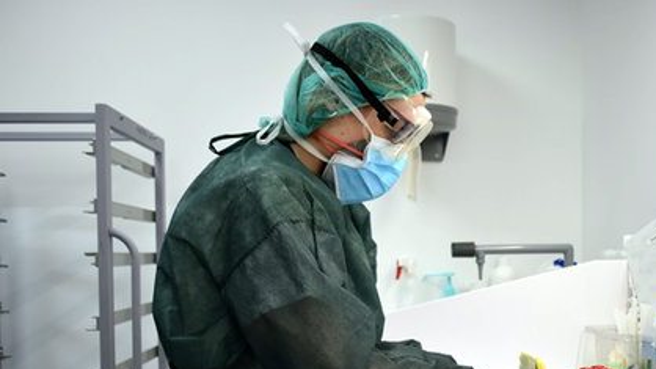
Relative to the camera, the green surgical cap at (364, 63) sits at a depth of 183 cm.
